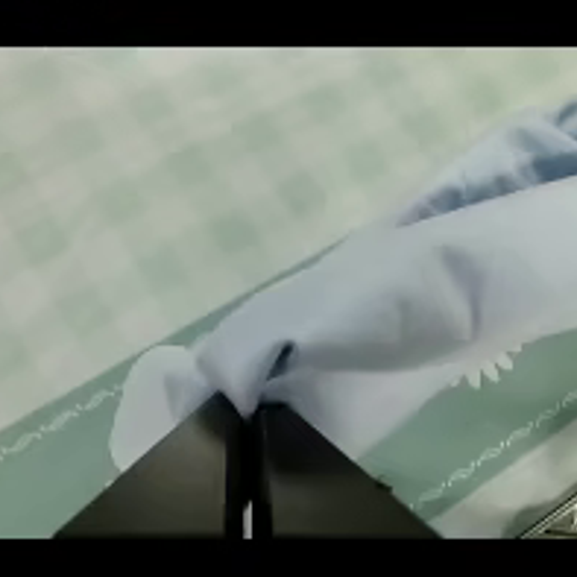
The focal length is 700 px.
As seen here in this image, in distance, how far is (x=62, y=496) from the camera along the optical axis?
1.839ft

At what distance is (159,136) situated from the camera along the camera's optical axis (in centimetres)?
67.0

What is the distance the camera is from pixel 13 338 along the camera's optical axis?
1.935ft

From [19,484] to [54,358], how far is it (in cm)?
10.6

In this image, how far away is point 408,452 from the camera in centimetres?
62.7

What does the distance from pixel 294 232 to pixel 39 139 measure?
0.828 ft

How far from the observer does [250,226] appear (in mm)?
661

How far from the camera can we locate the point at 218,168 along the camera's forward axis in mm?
672

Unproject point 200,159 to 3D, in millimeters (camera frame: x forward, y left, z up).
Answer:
(671, 84, 123)

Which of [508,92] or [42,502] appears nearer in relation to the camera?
[42,502]

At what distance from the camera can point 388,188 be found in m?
0.699

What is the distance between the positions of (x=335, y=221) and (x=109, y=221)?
21.2 centimetres

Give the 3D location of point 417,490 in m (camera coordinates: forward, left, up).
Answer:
(0.619, -0.113, -0.178)

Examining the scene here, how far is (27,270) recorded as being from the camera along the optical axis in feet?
1.998

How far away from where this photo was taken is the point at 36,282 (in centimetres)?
60.8

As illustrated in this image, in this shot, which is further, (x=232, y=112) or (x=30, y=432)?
(x=232, y=112)

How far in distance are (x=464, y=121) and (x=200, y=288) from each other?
32.8 centimetres

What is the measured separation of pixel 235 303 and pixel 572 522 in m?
0.356

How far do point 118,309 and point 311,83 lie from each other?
0.302 meters

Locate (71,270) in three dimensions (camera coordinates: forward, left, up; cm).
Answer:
(61.7, 19.2, 1.6)

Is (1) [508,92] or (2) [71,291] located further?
(1) [508,92]
